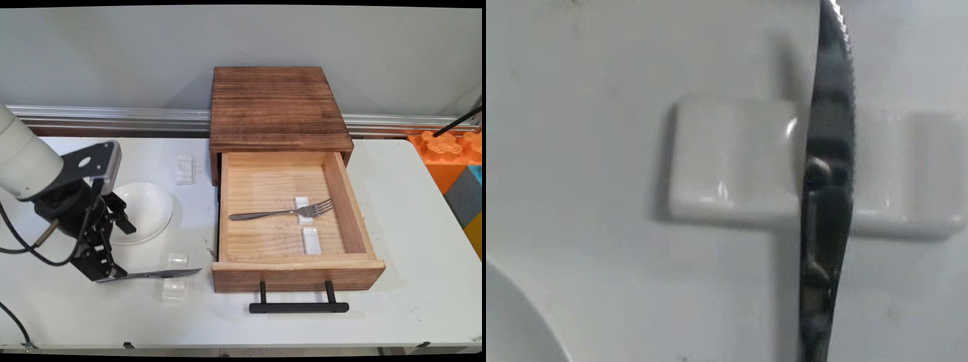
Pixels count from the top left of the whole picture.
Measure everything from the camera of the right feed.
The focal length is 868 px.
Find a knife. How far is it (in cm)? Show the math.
Pixel: (824, 191)
Endpoints: (800, 244), (846, 246)
Size in the image = sqrt((846 - 800)**2 + (246 - 244)**2) = 46 px
Actual size ~ 1.5 cm
Distance from the camera = focal length * actual size / size in the image = 868 * 1.5 / 46 = 28.3 cm
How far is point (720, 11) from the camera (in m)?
0.31
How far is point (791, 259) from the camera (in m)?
0.30
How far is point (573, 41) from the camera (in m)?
0.30
